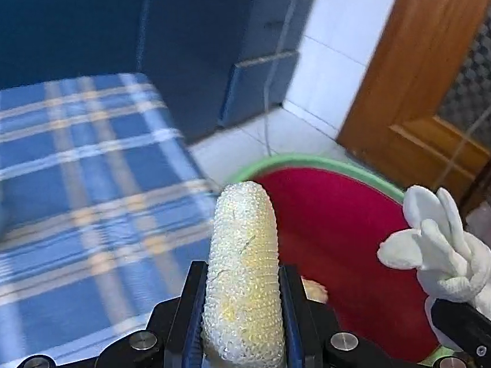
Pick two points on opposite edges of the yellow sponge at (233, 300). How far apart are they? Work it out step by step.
Physical size ≈ 2.1 cm
Opposite edges: (205, 303), (280, 297)
Size in the image = √((280 - 205)² + (303 - 297)²) = 75 px
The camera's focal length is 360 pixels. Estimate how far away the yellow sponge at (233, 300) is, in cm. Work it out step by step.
Distance from the camera = focal length · physical size / size in the image = 360 · 2.1 / 75 = 10.1 cm
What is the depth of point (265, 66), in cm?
122.4
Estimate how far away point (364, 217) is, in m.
0.392
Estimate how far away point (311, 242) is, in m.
0.439
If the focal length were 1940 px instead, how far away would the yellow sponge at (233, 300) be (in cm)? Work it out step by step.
Distance from the camera = focal length · physical size / size in the image = 1940 · 2.1 / 75 = 54.3 cm
